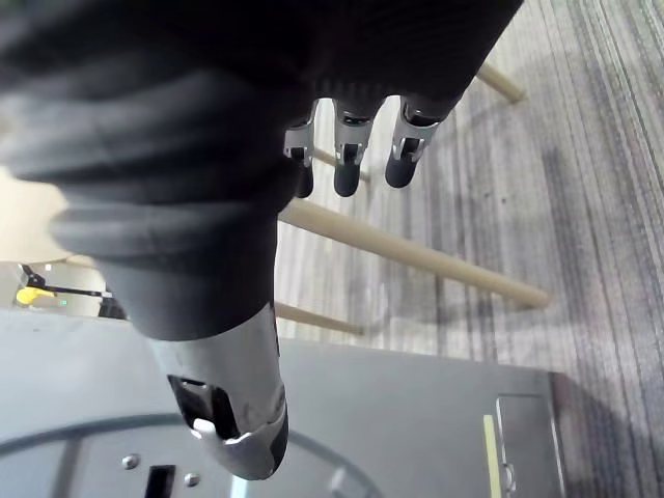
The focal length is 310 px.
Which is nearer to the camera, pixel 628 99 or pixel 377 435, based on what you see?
pixel 377 435

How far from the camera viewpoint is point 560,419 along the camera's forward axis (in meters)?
0.355

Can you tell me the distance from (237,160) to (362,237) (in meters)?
0.264

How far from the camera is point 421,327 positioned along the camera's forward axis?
62.0 centimetres

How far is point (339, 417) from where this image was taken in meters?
0.237

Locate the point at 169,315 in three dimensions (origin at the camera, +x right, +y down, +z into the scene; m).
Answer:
(-0.025, 0.009, 0.051)

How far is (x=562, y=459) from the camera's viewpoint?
33.6cm

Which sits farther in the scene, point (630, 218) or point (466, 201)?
point (466, 201)

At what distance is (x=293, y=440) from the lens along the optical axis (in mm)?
218

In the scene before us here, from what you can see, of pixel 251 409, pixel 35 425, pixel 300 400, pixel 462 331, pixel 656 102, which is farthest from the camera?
pixel 462 331

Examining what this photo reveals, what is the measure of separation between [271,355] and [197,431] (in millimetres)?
22

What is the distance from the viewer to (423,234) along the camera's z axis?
26.12 inches

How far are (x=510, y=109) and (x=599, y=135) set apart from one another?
0.161 m

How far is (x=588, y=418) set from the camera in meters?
0.358

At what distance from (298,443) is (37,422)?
0.490 feet

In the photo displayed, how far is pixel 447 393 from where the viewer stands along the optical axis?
0.955ft

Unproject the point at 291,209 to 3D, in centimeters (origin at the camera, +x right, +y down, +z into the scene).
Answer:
(-2.7, -4.4, 26.9)

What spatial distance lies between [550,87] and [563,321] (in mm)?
350

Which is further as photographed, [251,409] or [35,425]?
[35,425]

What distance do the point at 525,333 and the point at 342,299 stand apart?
0.516 metres

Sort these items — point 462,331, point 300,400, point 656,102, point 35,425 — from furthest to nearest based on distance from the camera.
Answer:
point 462,331 → point 656,102 → point 300,400 → point 35,425

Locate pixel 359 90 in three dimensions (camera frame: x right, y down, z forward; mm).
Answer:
(8, -38, 70)

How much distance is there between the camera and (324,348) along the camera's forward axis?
25.3 centimetres
